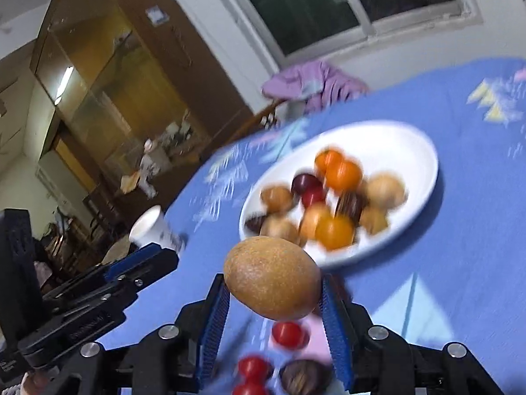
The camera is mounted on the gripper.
Would you mind estimating how wide the tan fruit at (269, 273) is?
Answer: 4.3 cm
Which is at a greater distance from the camera, the tan fruit at (269, 273) or the paper cup?
Answer: the paper cup
Distance between the tan fruit at (269, 273) and the paper cup at (152, 229) please
Answer: 36.2 cm
